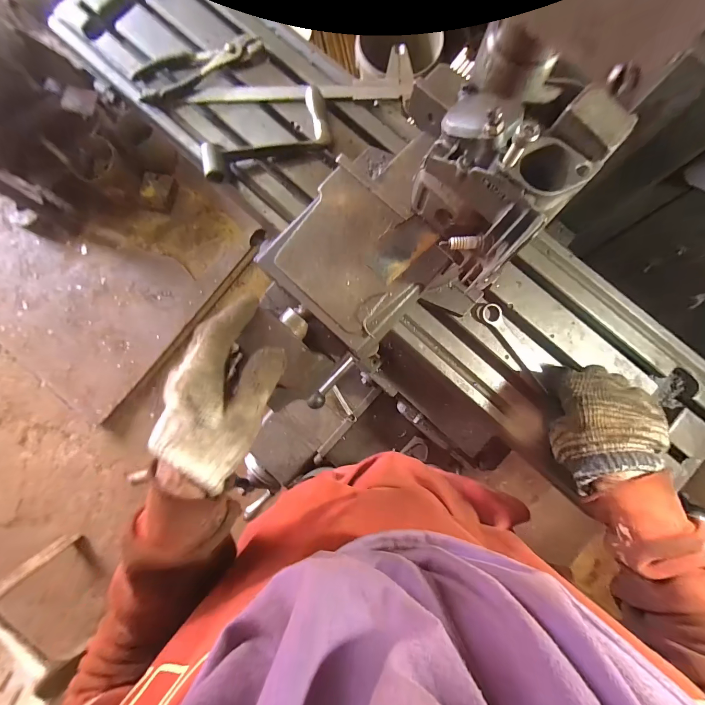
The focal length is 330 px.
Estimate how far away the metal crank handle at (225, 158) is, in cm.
46.7
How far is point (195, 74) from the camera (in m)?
0.465
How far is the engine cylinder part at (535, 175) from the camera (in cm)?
24.8
